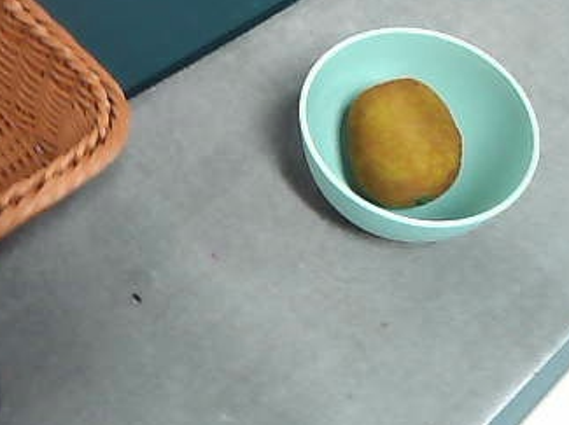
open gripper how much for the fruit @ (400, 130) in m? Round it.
0.06 metres
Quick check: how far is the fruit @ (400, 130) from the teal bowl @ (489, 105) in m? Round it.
0.06 metres
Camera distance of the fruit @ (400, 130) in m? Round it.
0.40 metres
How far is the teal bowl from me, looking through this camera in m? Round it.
0.42 metres
